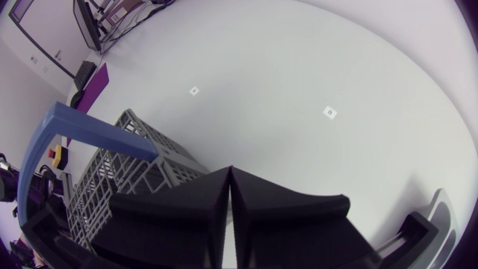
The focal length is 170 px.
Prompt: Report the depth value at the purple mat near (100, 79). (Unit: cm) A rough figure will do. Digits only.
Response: 53

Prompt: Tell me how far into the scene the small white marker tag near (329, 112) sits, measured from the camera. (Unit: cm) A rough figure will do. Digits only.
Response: 21

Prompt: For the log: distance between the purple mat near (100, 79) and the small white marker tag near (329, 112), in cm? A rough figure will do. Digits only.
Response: 77

